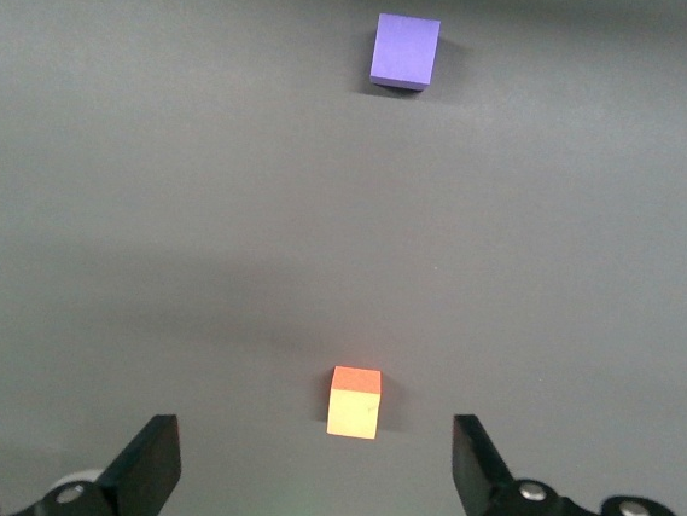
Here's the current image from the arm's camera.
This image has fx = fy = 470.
For the log: distance between the purple block at [405, 51] and the orange block at [355, 401]? Roughly is fine.
Answer: Approx. 16 inches
18 inches — is the surface at [310, 363] closer than that to the camera? Reply YES or NO.
Answer: NO
Find the real distance, not the image one, between the surface at [677, 475] and the surface at [246, 447]. Roughly is fine.
Answer: Approx. 23 inches
closest to cam between the purple block at [405, 51] and the orange block at [355, 401]?
Answer: The purple block
Depth to the surface at [639, 62], please. Roughly is fine.
Answer: Approx. 20 inches
What depth does the camera see the surface at [54, 427] at? Roughly is fine.
Answer: Approx. 26 inches
Is the surface at [677, 475] more distant from the camera than 60 inches? Reply YES or NO.
Answer: NO
